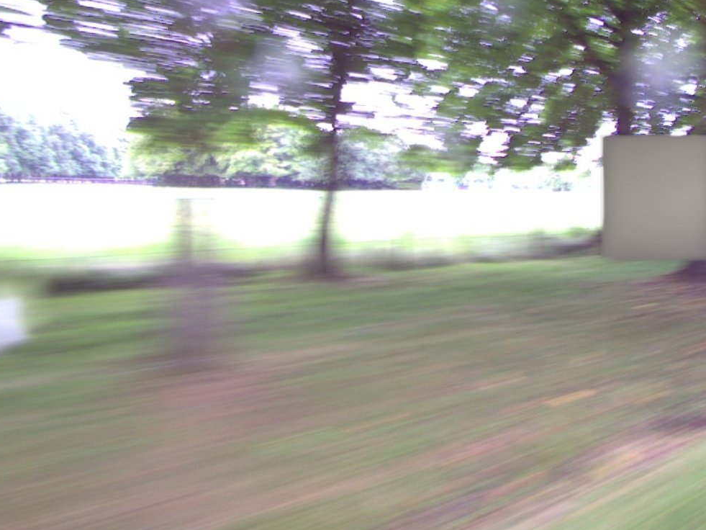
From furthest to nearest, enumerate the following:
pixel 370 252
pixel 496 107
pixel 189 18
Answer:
pixel 496 107 > pixel 370 252 > pixel 189 18

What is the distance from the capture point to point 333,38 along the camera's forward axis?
40.2 feet

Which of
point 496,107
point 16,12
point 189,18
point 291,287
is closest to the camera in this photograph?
point 189,18

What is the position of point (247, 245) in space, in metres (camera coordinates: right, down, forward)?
(-2.26, -0.42, 15.48)

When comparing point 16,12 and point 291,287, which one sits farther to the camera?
point 291,287

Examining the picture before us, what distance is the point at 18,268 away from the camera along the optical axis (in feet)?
33.2

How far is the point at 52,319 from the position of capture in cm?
869

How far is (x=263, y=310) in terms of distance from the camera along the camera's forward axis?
9435mm

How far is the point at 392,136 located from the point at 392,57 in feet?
9.22

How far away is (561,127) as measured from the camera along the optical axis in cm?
2142

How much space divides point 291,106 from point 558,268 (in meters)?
6.44

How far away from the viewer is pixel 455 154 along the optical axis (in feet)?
62.7

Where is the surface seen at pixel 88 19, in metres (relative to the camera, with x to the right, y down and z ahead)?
(-4.27, -3.80, 11.34)

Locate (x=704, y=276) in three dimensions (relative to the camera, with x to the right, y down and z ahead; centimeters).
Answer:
(590, 19, 1189)

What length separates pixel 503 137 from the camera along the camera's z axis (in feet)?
62.0

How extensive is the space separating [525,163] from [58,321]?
53.8 feet

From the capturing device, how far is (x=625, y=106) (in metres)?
18.5

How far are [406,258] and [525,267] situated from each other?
2.43m

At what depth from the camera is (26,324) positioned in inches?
336

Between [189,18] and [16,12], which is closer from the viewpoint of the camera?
[189,18]

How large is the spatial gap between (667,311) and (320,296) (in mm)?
4806

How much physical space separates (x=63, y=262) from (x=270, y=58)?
7848 mm
